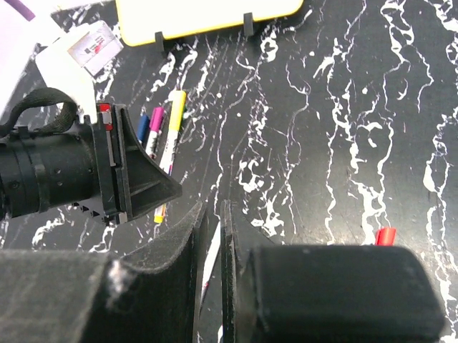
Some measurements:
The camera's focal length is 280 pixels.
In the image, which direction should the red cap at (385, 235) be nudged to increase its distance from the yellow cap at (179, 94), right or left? right
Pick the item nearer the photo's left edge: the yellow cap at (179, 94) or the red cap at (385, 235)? the yellow cap
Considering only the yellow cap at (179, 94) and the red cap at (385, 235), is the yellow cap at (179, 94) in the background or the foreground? the background
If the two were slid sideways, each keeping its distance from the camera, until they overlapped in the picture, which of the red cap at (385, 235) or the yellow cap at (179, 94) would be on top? the red cap
